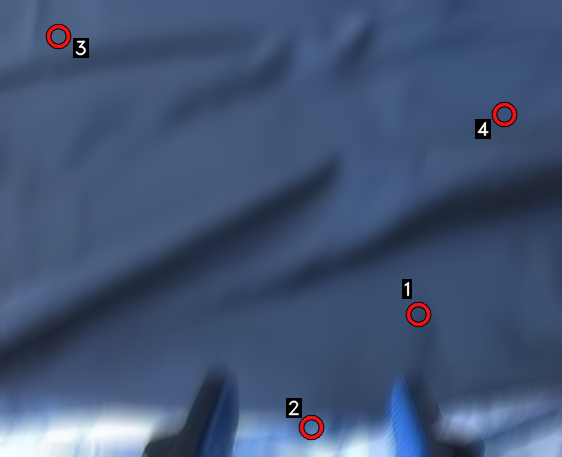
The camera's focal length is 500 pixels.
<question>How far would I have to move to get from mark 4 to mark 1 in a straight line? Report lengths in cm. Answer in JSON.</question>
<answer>{"answer_cm": 11.3}</answer>
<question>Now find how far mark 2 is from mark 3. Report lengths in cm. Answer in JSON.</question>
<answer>{"answer_cm": 20.9}</answer>
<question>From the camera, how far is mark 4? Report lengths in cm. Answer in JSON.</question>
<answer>{"answer_cm": 22.2}</answer>
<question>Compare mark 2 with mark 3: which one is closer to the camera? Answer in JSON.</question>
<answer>{"answer": "mark 2"}</answer>
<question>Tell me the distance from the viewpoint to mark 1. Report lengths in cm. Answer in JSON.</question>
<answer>{"answer_cm": 17.7}</answer>
